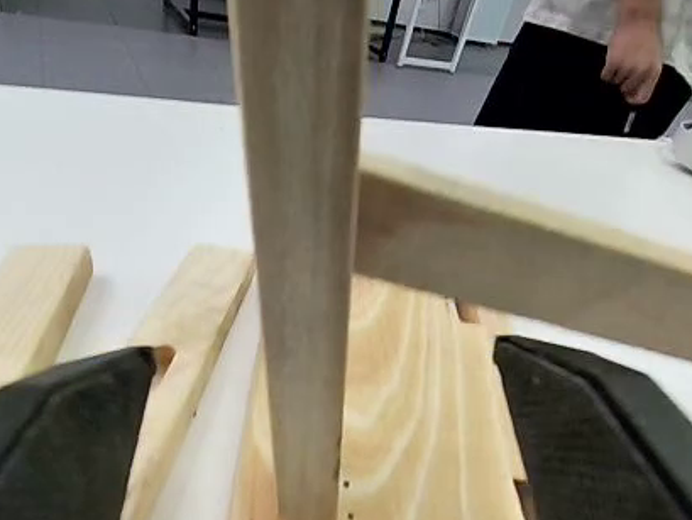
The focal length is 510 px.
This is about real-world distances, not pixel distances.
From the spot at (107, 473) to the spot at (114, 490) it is 0.5 cm.
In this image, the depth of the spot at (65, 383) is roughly 6.6 cm.
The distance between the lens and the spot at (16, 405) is 6.0 cm.
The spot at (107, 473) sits 7.3 cm from the camera.
